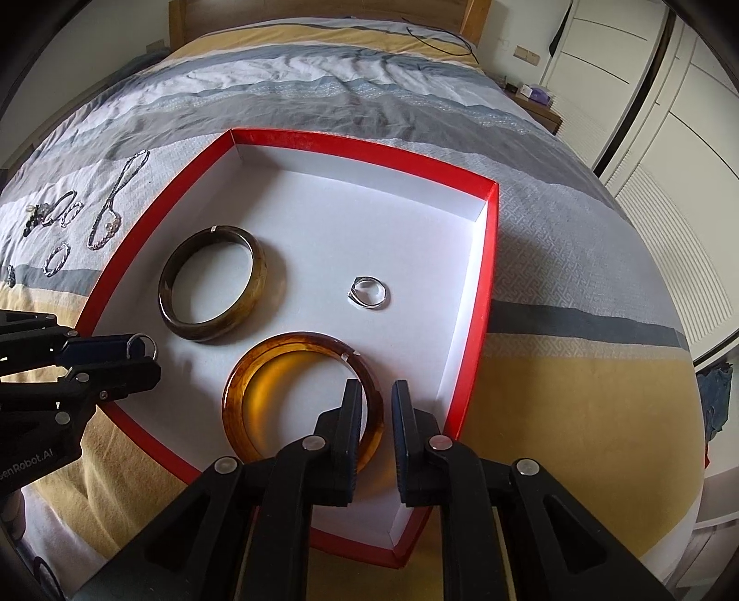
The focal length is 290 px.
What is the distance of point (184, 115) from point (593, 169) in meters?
1.48

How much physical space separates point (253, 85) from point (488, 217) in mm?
486

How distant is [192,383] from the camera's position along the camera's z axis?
0.12 m

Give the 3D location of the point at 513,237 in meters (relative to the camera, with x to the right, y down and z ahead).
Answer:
(0.104, -0.059, 0.193)

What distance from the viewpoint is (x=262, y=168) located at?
0.639ft

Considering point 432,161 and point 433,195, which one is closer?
point 432,161

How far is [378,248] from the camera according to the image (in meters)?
0.17

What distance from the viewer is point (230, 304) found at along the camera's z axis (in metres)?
0.14

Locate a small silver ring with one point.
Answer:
(370, 291)

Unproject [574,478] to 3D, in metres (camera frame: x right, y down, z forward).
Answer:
(0.113, 0.094, 0.113)

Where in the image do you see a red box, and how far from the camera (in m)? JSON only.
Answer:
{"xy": [485, 286], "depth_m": 0.126}

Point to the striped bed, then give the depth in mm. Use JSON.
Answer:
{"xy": [578, 259], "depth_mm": 197}

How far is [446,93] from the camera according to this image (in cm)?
42.3

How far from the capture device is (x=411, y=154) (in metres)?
0.16

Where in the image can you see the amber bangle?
(302, 397)

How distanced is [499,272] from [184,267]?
205 millimetres

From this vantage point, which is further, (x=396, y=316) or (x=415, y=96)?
(x=415, y=96)

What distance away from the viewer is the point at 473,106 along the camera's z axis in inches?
15.37

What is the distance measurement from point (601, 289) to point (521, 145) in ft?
0.81

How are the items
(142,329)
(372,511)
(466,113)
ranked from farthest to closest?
(466,113) > (142,329) > (372,511)

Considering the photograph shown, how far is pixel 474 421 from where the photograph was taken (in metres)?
0.13

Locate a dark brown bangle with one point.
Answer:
(214, 289)
